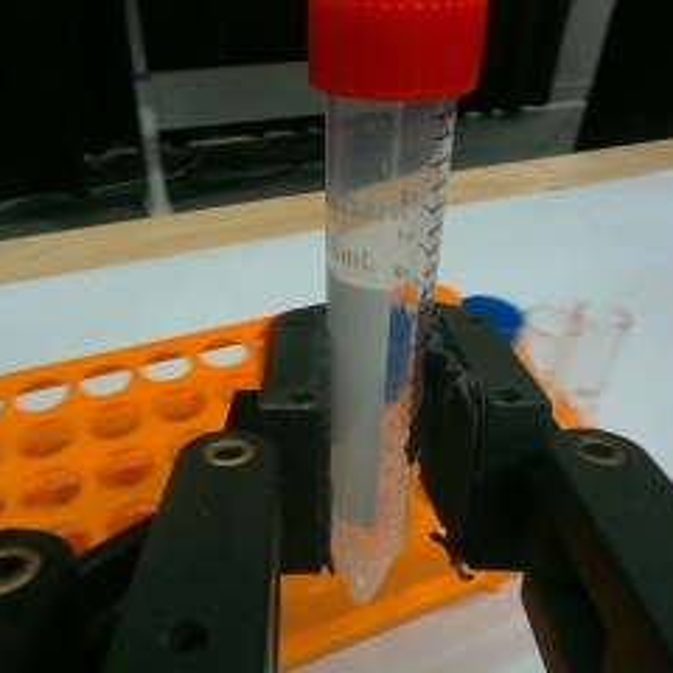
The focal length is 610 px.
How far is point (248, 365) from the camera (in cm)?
23.4
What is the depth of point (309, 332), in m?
0.09
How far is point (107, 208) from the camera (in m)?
1.83
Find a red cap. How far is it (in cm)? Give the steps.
Position in the image: (396, 49)
Endpoints: (309, 50), (480, 50)
Span in pixels = 480 − 309 = 171 px
True span ≈ 1.8 cm
Depth = focal length × true span / span in pixels = 610 × 1.8 / 171 = 6.4 cm
